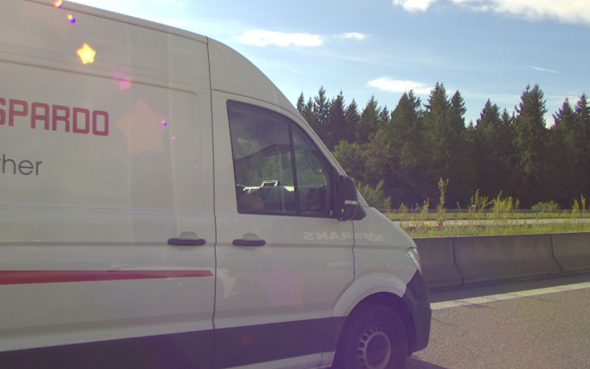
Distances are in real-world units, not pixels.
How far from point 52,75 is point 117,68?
1.25ft

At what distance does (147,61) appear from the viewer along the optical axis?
286 cm

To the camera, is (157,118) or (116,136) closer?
(116,136)

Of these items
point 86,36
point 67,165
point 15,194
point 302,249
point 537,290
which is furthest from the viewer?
point 537,290

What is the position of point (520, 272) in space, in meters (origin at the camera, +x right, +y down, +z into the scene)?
(4.66, 1.79, 11.28)

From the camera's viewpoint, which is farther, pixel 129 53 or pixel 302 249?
pixel 302 249

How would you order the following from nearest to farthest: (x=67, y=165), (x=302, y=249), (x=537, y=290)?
(x=67, y=165)
(x=302, y=249)
(x=537, y=290)

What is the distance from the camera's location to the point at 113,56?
277 cm

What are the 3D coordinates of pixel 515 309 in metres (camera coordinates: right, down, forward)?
(2.99, 1.66, 7.38)

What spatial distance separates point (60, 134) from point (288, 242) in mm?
1625

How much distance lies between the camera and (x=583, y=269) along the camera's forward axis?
40.2ft

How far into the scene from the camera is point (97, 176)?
8.44ft

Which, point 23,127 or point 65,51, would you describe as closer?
point 23,127

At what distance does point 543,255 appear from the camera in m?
12.1

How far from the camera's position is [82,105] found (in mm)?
2610

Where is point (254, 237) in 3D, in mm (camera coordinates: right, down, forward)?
(-279, 335, 3274)

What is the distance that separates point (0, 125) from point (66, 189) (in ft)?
1.46

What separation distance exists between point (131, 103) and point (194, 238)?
0.85 metres

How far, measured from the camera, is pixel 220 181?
10.6 feet

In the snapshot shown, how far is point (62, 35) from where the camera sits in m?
2.61

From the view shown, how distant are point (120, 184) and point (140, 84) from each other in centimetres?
62

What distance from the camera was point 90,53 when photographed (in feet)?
8.88

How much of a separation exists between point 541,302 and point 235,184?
21.8 feet
